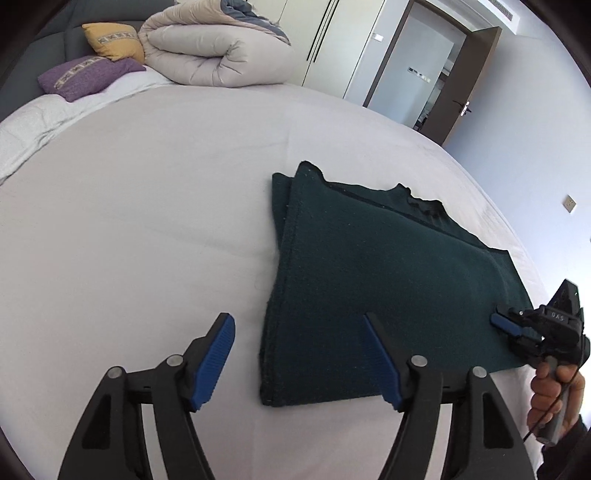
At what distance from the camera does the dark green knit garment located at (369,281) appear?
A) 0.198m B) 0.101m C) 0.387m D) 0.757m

A)

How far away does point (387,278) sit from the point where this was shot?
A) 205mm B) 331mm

A)

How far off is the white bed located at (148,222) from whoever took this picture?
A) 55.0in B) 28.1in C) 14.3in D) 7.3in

D)

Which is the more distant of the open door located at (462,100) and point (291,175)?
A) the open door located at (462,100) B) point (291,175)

A)

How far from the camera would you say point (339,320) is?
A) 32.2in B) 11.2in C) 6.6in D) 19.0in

C)

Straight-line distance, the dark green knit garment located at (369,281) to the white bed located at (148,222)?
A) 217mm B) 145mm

A)

